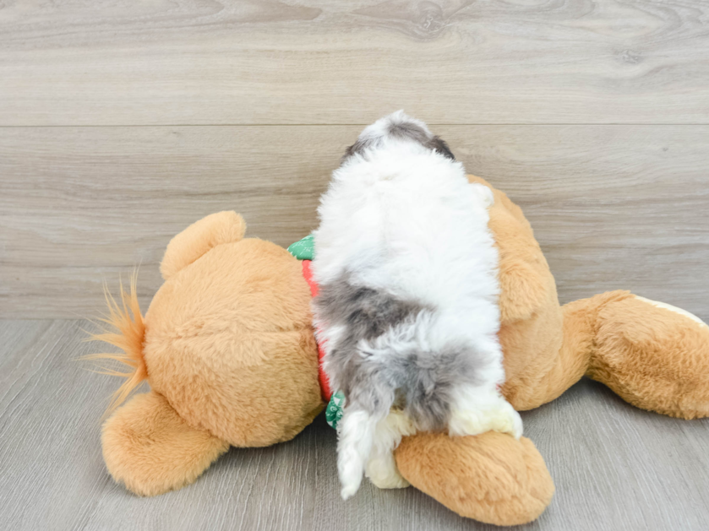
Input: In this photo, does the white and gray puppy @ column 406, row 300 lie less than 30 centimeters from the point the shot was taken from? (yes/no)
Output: No.
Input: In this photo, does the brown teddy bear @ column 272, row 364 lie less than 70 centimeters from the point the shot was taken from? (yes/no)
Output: Yes.
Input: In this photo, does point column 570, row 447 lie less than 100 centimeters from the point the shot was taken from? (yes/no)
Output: Yes.
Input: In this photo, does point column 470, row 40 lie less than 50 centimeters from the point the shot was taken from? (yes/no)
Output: No.
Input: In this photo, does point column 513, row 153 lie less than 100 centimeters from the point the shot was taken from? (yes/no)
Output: Yes.
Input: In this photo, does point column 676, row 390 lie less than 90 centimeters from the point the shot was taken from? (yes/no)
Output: Yes.
